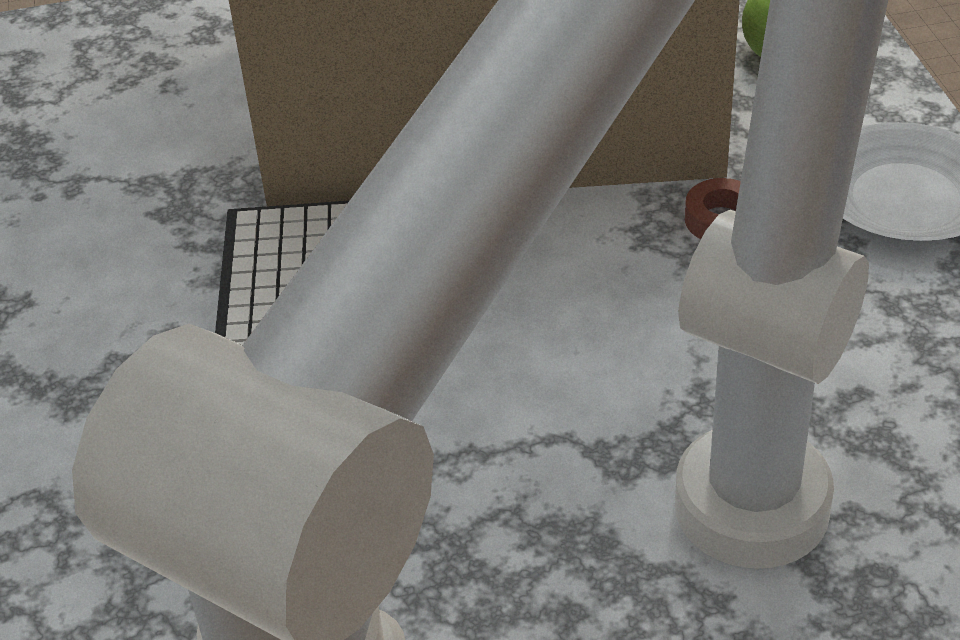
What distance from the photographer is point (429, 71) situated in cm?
123.0

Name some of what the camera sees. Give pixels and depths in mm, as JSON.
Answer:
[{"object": "plate", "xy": [906, 182], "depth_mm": 1292}]

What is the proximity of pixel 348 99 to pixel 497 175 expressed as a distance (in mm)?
735

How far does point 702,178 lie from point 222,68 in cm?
46.1

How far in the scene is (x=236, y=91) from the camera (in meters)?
1.438

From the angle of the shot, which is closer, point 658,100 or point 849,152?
point 849,152

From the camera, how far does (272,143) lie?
1272mm

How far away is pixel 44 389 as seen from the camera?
1.177 metres

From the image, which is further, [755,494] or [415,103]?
[415,103]

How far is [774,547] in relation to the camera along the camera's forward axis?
100.7 cm

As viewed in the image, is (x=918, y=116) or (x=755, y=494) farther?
(x=918, y=116)

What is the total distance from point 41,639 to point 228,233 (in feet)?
1.259

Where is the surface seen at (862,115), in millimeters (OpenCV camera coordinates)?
(202, -108, 842)

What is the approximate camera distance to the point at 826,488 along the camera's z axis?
1026 mm

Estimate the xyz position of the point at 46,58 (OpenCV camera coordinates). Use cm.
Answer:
(-40.6, -24.5, 149.2)

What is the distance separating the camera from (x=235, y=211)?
4.242 feet

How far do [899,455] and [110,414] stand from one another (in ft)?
2.377

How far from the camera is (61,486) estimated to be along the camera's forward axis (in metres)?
1.107
